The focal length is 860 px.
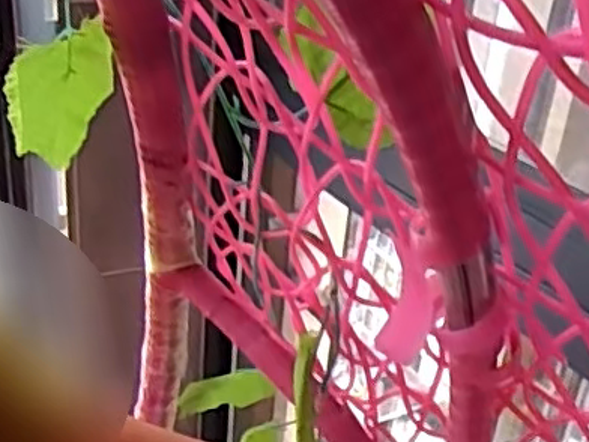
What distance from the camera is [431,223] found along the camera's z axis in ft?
0.864

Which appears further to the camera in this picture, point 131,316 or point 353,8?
point 131,316

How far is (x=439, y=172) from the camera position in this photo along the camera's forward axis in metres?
0.243

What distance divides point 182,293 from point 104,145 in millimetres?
406

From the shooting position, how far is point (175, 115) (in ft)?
1.396

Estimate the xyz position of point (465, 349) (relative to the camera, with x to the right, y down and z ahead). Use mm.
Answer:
(61, 46, 308)

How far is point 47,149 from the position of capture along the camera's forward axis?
15.25 inches

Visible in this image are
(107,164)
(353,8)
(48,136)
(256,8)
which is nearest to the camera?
(353,8)

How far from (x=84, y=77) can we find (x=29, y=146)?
0.137ft

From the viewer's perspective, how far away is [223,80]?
39.0 centimetres

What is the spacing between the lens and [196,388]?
549mm

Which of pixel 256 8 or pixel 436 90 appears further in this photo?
pixel 256 8

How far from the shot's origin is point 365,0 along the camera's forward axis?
0.182 meters

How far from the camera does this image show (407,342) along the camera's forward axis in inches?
11.70

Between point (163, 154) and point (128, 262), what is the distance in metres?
0.559

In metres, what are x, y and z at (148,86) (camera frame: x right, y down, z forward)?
(-0.070, -0.064, 0.410)

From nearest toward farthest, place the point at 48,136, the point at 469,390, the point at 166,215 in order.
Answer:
the point at 469,390
the point at 48,136
the point at 166,215

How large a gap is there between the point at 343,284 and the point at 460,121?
0.609ft

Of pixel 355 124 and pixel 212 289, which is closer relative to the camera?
pixel 355 124

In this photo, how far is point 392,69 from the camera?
0.206 meters

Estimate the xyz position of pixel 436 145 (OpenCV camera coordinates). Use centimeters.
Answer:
(3.8, -2.0, 23.4)

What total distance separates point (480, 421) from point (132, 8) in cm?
22.5

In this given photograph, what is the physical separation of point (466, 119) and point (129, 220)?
75.5 centimetres
